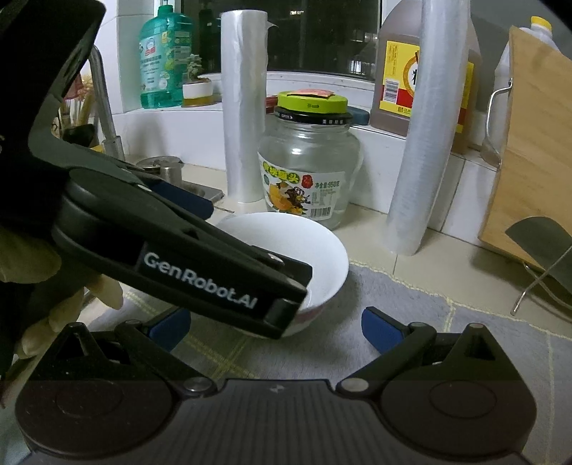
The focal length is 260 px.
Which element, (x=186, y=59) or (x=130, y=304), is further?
(x=186, y=59)

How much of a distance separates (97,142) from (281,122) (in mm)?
659

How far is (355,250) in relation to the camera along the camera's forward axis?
0.930 ft

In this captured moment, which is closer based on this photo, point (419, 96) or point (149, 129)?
point (419, 96)

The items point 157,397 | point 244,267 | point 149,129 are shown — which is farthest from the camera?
point 149,129

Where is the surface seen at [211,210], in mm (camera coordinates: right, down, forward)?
(-52, -27, 205)

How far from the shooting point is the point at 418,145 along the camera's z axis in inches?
8.28

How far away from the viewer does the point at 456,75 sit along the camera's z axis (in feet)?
0.512

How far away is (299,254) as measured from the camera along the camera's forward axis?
21.6 centimetres

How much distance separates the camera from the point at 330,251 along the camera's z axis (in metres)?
0.193

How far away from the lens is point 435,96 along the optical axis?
0.174m

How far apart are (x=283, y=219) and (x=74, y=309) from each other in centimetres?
17.2

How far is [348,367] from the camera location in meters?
0.171

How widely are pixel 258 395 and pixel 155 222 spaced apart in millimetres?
50

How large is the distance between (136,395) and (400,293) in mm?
233

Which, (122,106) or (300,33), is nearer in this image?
(300,33)

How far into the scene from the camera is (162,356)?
6.7 cm

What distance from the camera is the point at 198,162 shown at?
47.0cm

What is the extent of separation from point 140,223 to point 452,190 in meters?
0.344

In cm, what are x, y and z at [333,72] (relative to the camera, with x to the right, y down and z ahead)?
(9.9, -30.4, 39.1)

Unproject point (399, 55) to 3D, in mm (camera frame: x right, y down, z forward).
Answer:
(146, -226, 233)

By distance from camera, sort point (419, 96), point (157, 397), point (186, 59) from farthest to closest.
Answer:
point (186, 59) → point (419, 96) → point (157, 397)

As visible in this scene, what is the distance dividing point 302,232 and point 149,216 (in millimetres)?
160
